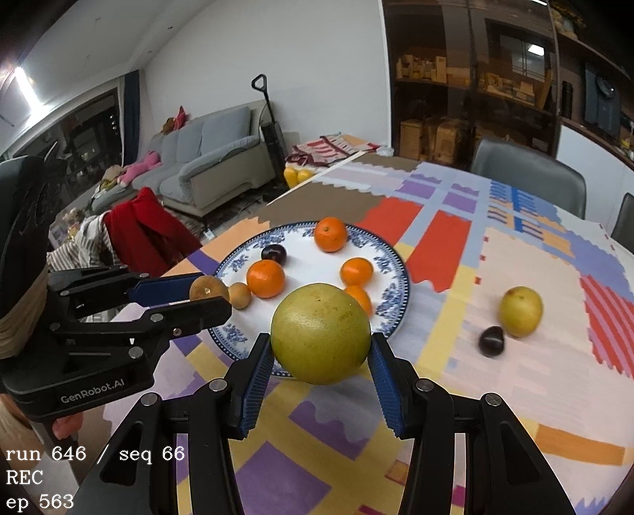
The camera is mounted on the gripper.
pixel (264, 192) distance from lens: 213 centimetres
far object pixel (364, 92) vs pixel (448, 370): pixel (364, 92)
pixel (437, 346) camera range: 19 centimetres
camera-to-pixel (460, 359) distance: 18 centimetres
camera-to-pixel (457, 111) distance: 88 centimetres
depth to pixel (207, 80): 183 centimetres
